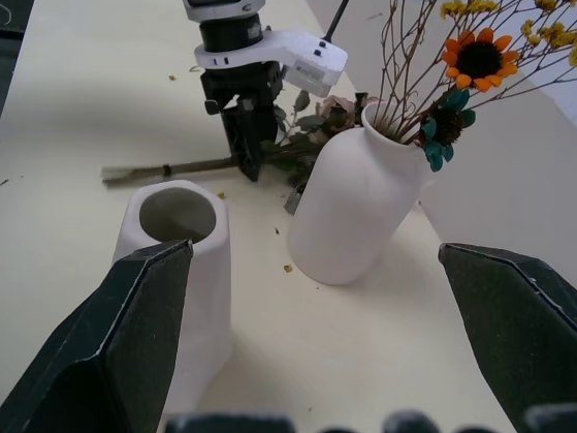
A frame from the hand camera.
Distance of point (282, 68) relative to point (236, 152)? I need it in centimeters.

8.5 centimeters.

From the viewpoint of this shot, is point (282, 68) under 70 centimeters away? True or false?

True.

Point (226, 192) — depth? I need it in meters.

0.372 meters.

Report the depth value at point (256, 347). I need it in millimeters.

287 millimeters.

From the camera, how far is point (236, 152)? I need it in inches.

14.7 inches.

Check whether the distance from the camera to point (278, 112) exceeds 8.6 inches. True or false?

True.

